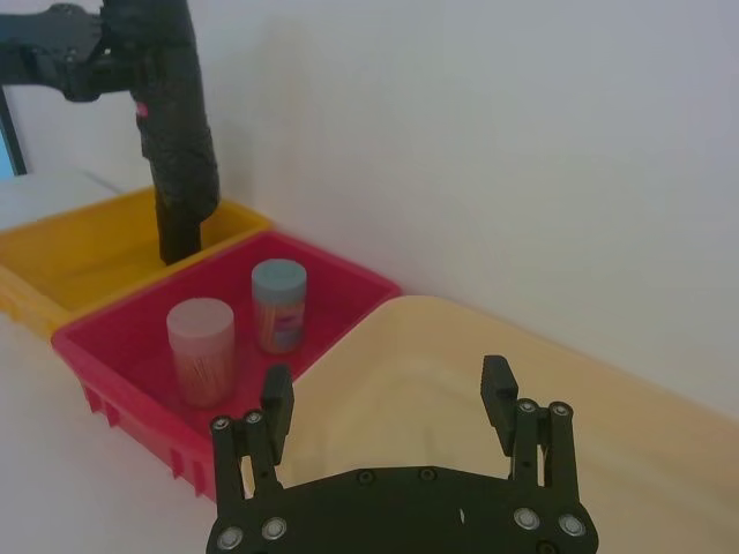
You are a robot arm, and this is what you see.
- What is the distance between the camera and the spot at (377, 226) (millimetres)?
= 448
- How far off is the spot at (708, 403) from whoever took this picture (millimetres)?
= 339
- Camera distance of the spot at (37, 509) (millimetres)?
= 298
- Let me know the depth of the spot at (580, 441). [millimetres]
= 383
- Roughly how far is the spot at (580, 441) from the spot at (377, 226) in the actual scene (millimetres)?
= 264
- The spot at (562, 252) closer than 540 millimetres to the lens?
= Yes.
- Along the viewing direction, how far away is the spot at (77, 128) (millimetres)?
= 691
